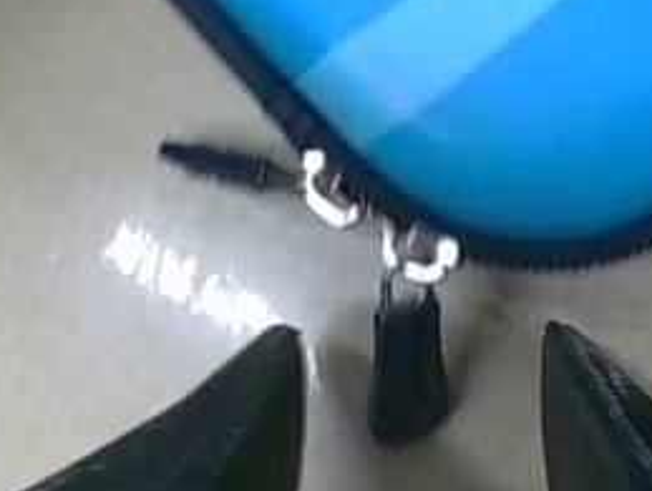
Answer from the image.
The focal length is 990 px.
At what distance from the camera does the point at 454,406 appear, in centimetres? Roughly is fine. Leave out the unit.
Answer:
16
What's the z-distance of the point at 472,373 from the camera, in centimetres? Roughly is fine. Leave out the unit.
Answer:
15
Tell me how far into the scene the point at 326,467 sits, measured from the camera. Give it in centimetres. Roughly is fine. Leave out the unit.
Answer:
16
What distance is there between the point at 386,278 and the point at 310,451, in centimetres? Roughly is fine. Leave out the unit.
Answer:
4
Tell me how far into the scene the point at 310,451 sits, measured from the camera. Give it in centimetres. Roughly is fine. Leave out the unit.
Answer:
16
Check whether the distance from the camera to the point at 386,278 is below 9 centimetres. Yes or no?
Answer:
No
